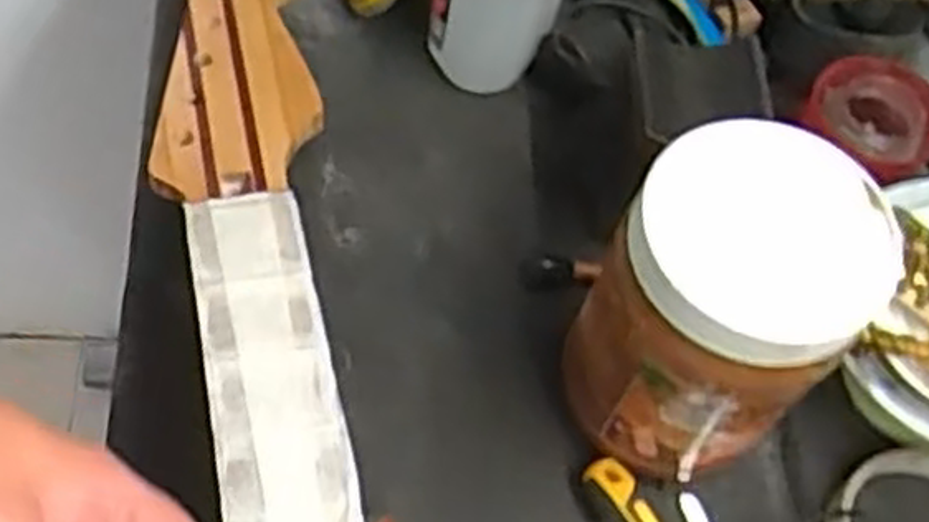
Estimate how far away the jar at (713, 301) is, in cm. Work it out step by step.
Opposite edges: (819, 137), (648, 477)
Physical size: about 15.8 cm
Apparent size = sqrt((819 - 648)^2 + (477 - 137)^2) = 381 px
Focal length: about 1140 px
Depth = focal length * physical size / apparent size = 1140 * 15.8 / 381 = 47.3 cm
